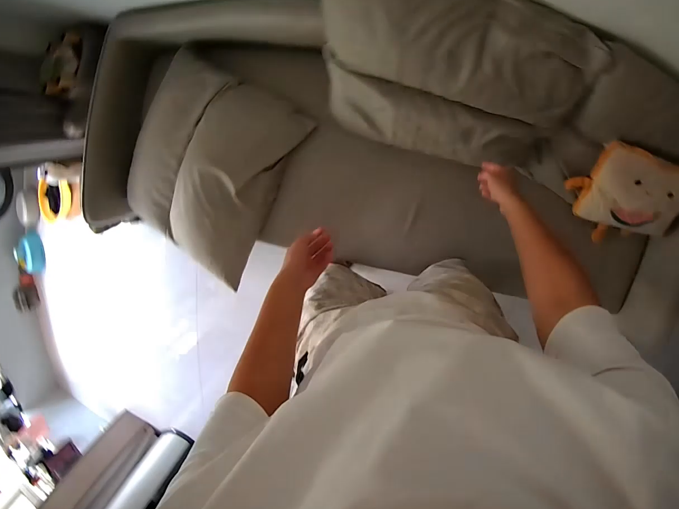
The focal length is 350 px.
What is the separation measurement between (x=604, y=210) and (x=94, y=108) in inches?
65.20

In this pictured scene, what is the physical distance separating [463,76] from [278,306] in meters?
0.555

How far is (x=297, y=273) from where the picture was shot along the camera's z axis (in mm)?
574

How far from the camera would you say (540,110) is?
62.1 centimetres

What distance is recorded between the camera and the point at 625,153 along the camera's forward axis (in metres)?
0.599

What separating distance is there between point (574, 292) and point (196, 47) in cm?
117.2

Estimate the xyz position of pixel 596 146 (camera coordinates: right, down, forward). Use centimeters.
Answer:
(66.2, -28.3, 68.3)

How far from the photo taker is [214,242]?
1.023 metres

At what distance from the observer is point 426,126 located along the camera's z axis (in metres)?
0.763

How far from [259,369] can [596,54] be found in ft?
2.751

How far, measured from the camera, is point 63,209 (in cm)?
168.7

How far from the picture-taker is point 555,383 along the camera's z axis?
8.94 inches

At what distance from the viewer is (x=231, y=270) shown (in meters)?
1.073

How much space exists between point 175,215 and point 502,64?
1016mm

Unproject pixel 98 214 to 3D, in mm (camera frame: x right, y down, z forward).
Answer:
(-877, -134, 1018)

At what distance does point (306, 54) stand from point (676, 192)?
1.093m

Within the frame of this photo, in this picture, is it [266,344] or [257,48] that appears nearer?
[266,344]

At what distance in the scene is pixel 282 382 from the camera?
508mm

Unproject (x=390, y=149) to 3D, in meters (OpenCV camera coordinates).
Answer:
(0.141, -0.294, 0.930)
